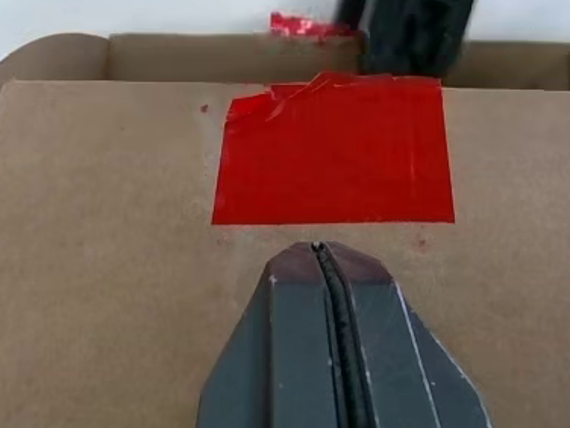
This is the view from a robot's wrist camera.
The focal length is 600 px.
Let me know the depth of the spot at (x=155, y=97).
13.3 centimetres
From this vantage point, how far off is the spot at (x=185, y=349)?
9.7 centimetres
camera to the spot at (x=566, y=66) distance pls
15.6 centimetres
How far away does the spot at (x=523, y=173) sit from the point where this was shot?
11.5 centimetres
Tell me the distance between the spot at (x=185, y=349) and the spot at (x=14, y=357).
3.0 centimetres
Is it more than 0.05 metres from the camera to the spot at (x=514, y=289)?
yes
